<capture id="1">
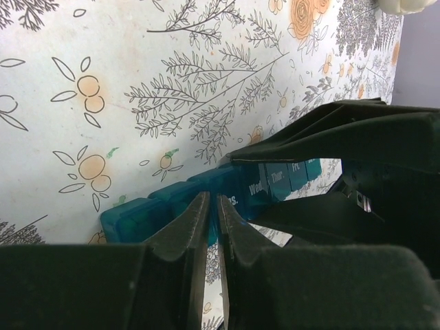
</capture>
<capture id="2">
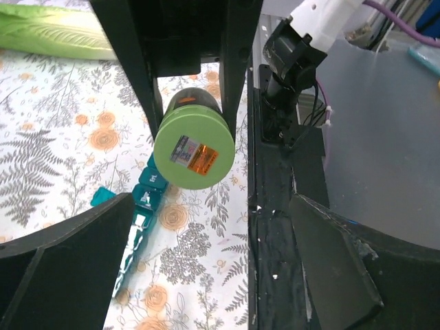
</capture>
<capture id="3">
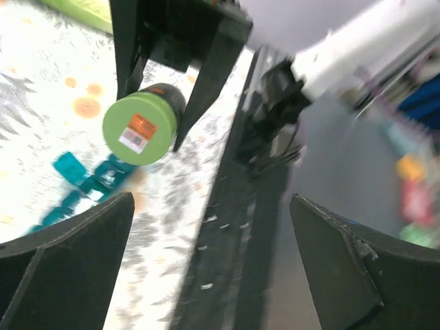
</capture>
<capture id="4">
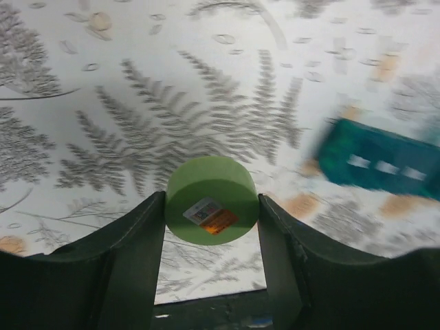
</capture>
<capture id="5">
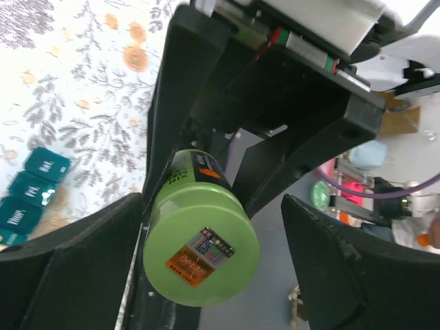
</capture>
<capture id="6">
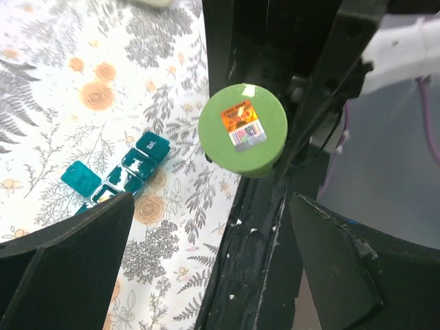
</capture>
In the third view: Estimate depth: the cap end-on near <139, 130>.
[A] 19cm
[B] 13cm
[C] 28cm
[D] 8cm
[A]

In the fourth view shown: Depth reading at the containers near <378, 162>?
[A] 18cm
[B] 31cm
[A]

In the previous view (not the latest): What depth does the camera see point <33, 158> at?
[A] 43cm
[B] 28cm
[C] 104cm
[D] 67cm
[B]

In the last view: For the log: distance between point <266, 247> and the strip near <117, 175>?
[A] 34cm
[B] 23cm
[B]

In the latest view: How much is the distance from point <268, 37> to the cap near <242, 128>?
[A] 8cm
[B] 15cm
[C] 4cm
[A]

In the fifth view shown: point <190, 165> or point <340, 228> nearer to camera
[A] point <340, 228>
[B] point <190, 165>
[A]

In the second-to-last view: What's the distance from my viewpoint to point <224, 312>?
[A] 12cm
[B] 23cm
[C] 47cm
[C]

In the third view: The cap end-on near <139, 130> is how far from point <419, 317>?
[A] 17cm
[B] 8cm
[A]

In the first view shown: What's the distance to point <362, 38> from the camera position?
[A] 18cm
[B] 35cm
[B]

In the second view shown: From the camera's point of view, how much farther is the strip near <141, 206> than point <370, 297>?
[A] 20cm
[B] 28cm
[B]

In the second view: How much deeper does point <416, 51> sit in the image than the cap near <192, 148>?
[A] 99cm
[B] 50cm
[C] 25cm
[B]

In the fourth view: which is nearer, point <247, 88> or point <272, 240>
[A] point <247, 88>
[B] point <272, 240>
[B]

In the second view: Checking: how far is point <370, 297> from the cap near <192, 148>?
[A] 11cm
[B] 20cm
[A]

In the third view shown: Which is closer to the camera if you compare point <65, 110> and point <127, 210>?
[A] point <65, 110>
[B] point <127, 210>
[B]

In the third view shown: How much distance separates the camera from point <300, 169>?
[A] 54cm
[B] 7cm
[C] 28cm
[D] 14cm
[A]

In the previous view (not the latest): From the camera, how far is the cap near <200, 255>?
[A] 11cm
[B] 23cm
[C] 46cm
[A]

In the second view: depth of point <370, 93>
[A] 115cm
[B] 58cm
[B]

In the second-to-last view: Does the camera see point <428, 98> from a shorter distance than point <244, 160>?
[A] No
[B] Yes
[A]

